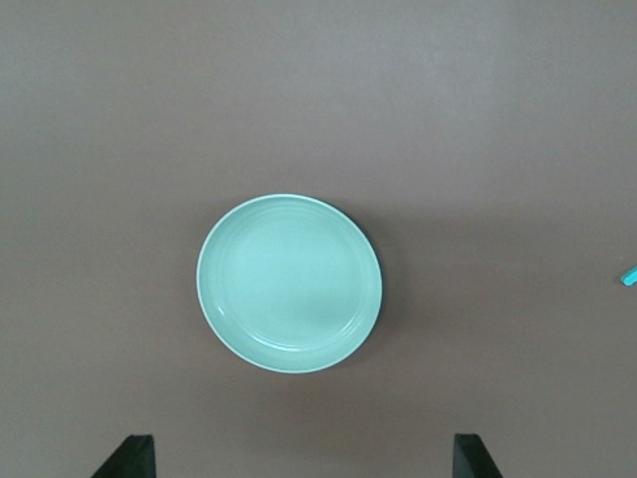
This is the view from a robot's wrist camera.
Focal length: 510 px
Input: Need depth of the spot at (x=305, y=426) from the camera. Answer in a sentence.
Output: The spot at (x=305, y=426) sits about 59.6 centimetres away.
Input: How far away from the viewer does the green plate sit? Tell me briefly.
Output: Roughly 55.4 centimetres from the viewpoint.
